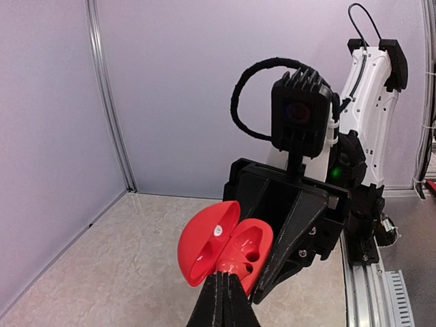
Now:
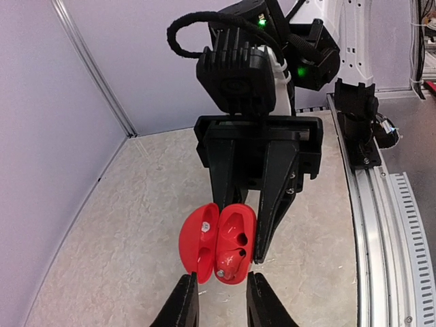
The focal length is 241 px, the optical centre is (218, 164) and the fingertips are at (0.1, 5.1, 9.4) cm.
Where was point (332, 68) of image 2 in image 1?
[359, 176]
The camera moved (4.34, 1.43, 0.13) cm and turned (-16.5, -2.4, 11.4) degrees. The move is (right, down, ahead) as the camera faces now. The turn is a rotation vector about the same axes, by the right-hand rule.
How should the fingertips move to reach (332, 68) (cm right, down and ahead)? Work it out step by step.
In image 1: (359, 176)
Lens distortion: too large to triangulate
Estimated depth ≈ 23.5 cm
Right of the camera ≈ 12.7 cm
Down from the camera ≈ -10.7 cm
Offset = (right, down, depth) - fingertips = (12.7, -10.7, 23.5) - (0.1, 5.1, 9.4) = (12.6, -15.8, 14.1) cm
Is that point where the fingertips would close? no
